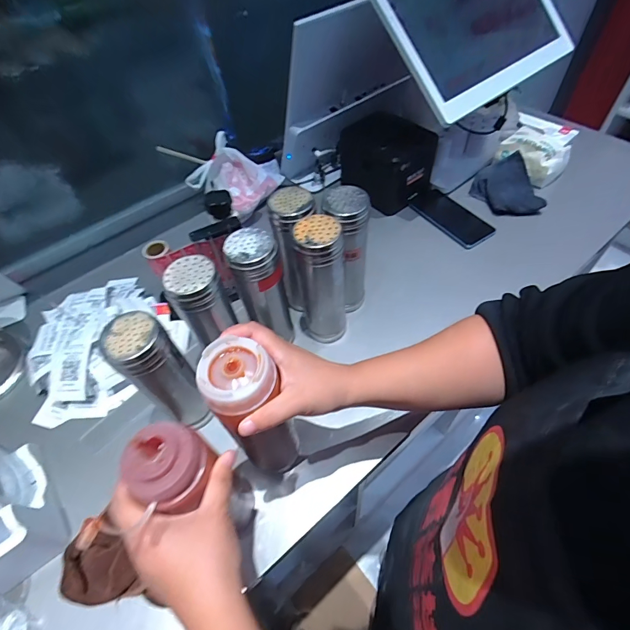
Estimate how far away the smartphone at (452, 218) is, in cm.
72.3
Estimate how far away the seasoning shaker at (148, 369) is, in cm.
43.9
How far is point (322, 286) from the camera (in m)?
0.489
